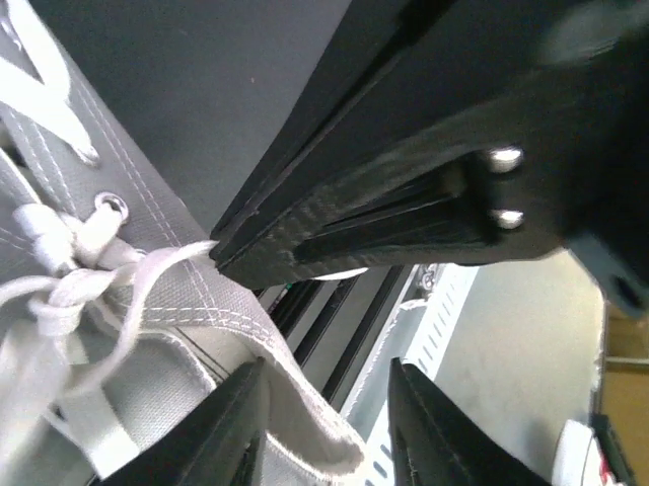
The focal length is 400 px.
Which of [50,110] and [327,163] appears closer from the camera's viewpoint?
[327,163]

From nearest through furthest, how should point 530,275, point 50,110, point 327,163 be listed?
point 327,163 → point 50,110 → point 530,275

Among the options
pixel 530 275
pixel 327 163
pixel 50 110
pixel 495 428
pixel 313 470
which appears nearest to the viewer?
pixel 327 163

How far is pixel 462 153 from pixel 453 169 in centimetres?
3.0

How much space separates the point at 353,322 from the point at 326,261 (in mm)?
156

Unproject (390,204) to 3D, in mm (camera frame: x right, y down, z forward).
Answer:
(16, -10, 97)

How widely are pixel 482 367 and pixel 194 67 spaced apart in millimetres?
324

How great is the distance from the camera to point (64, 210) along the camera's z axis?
92mm

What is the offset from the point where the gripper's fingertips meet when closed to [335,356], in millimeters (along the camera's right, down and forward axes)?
(5, 31, 133)

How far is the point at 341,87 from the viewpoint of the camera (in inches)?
2.93

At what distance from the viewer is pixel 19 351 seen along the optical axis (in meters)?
0.089

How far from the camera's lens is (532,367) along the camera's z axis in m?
0.441

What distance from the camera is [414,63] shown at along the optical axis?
0.062 meters

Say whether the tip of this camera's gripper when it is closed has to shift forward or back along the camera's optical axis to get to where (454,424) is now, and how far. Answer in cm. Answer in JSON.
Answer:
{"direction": "back", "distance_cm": 3.3}

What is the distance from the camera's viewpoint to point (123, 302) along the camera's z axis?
3.71 inches

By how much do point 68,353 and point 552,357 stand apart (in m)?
0.536

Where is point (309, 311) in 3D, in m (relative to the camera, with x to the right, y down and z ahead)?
(-0.009, 0.036, 0.220)

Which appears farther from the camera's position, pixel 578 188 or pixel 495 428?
pixel 495 428

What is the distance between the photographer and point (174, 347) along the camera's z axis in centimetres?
12.2

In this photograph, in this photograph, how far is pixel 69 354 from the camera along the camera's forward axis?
0.296 feet

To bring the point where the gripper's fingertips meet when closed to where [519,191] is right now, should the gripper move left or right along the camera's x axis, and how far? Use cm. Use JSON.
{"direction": "right", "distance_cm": 3.5}

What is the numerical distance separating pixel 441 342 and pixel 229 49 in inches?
9.75

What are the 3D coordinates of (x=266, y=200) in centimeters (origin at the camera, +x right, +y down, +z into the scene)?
(-1.2, -0.9, 8.3)

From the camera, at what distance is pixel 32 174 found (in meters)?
0.090

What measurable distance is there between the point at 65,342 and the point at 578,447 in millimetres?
480

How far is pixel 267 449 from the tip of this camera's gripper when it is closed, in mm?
50
